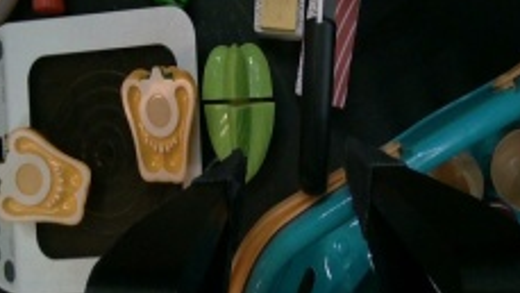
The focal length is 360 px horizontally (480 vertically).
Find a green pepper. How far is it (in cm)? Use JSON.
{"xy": [244, 91], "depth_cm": 25.4}
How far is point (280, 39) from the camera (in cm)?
28.8
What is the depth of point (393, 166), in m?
0.112
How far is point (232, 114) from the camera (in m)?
0.252
